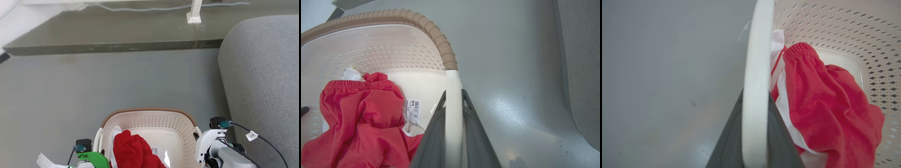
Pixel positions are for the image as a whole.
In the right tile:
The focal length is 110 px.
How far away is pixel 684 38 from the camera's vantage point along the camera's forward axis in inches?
9.61

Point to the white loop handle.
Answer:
(756, 58)

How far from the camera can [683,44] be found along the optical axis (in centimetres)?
24.2

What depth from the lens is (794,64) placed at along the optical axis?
14.1cm

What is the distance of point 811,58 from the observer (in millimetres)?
144

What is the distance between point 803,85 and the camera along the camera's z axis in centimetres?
14.0

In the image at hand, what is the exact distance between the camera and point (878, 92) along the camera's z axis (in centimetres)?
19.4

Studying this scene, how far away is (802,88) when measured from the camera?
13.9 cm

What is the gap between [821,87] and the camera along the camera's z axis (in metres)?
0.13
